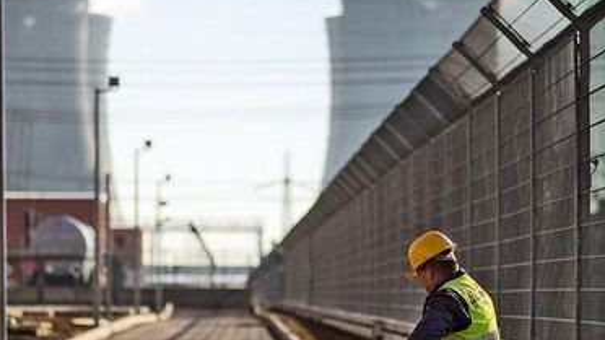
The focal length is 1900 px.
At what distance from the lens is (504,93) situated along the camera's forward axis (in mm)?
16321

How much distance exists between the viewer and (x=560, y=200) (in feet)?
44.8

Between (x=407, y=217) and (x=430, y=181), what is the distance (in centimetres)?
288

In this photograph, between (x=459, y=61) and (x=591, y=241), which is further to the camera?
(x=459, y=61)

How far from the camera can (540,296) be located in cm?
1440

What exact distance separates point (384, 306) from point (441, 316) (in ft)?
60.8

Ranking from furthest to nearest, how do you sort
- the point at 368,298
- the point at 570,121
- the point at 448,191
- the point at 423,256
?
the point at 368,298 > the point at 448,191 > the point at 570,121 > the point at 423,256

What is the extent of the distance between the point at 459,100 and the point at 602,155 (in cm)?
613

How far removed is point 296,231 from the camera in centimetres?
6277

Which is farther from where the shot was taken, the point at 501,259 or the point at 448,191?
the point at 448,191

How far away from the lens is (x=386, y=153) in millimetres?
26991

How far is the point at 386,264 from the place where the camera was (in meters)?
29.0

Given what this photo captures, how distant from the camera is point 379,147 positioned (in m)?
27.1

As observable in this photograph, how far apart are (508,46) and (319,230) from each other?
3483 cm

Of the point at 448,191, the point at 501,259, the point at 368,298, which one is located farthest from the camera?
the point at 368,298

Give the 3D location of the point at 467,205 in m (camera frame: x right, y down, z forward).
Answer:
(1.60, 0.35, 18.56)

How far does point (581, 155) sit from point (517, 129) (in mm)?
2833

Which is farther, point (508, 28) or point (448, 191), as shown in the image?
point (448, 191)

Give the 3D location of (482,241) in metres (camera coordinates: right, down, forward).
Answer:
(1.67, 0.67, 17.79)

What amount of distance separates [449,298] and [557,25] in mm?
3678

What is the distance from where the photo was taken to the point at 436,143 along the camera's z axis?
21.8 meters

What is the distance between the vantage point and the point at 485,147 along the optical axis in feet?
57.7

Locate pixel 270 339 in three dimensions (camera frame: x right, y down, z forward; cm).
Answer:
(-77, 410, 4608)
